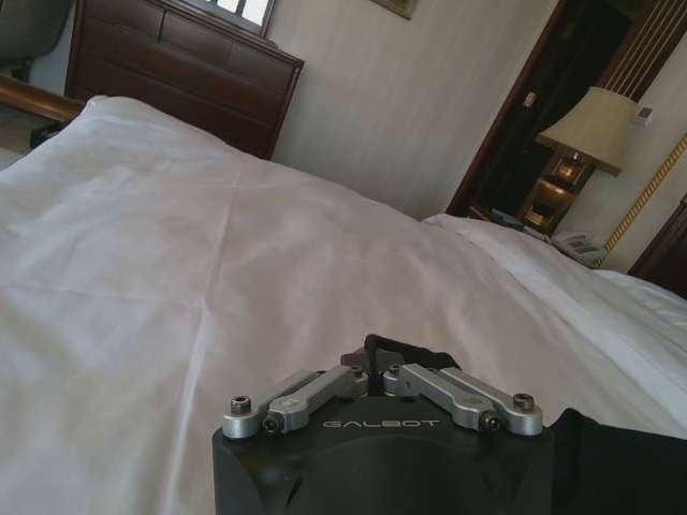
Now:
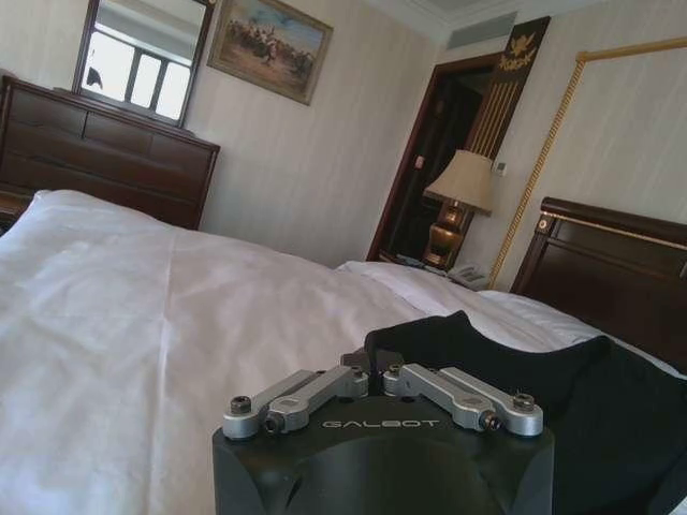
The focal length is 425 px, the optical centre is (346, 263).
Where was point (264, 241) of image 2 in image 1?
[340, 175]
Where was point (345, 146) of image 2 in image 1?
[444, 73]
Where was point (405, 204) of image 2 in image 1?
[503, 148]
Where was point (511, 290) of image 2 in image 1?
[630, 271]
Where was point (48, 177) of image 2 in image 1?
[121, 83]
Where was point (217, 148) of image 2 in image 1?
[301, 64]
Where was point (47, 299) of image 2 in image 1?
[44, 258]
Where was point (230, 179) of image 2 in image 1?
[311, 102]
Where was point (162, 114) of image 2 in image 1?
[248, 19]
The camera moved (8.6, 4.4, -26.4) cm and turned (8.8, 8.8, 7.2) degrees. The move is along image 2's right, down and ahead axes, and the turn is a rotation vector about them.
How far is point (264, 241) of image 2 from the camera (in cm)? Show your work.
In image 1: (340, 175)
Lens distortion: small
Corrected for the turn = (340, 175) rotated by (-8.8, -8.8, -7.2) degrees = (268, 246)
Shift in y = 246 - 241 = 5 px, too small to triangulate
Estimated depth ~ 354.2 cm
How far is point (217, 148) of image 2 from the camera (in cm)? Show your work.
In image 1: (301, 64)
Lens distortion: small
Corrected for the turn = (301, 64) rotated by (-8.8, -8.8, -7.2) degrees = (218, 145)
Shift in y = 145 - 148 = -3 px, too small to triangulate
Estimated depth ~ 275.6 cm
